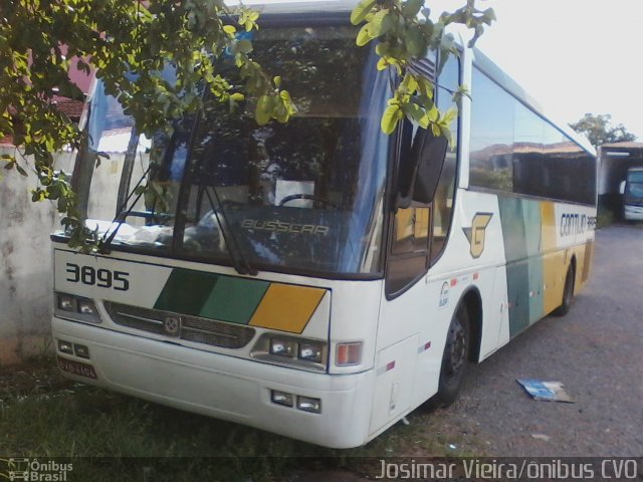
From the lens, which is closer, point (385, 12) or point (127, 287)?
point (385, 12)

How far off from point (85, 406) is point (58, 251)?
119 cm

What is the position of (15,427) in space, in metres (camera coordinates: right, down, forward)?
(-2.04, 1.24, 4.24)

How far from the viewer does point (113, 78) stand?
3402mm

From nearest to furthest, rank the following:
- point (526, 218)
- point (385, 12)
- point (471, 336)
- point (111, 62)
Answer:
point (385, 12)
point (111, 62)
point (471, 336)
point (526, 218)

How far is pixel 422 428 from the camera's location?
16.3 feet

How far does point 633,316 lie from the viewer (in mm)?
10031

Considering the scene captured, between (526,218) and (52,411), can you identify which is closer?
(52,411)

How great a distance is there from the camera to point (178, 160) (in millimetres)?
4031

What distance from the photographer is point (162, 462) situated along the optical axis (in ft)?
12.7

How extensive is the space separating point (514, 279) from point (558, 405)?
1.36 meters

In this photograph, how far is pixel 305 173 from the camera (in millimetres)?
3781

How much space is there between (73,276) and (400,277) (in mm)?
2179

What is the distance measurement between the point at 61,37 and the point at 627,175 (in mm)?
32754

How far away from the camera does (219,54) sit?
3186 millimetres

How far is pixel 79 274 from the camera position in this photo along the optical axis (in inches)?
168

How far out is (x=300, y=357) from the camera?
3.58 m

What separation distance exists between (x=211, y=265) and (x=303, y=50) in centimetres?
143

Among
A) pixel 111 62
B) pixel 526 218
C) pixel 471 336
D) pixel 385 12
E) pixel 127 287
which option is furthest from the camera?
pixel 526 218

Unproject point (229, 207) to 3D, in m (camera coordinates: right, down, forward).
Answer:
(-0.56, -0.20, 3.85)

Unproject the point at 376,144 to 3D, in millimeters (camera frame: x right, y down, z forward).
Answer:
(315, -559, 3674)

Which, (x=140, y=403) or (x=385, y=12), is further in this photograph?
(x=140, y=403)

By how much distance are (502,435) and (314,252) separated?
8.19ft
